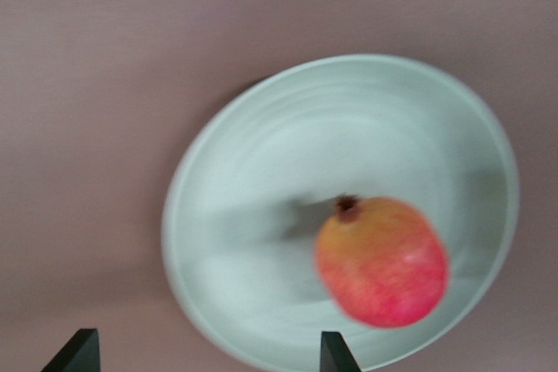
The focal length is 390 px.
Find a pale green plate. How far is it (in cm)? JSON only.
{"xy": [246, 218], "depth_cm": 26.2}
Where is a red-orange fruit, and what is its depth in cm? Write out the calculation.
Pixel: (382, 261)
Opposite edges: (314, 260), (449, 264)
Apparent size = sqrt((449 - 314)**2 + (264 - 260)**2) = 135 px
Real size ~ 7.4 cm
Distance from the camera = focal length * real size / apparent size = 390 * 7.4 / 135 = 21.4 cm
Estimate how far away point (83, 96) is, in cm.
23.6
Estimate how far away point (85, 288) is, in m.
0.281
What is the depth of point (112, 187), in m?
0.256
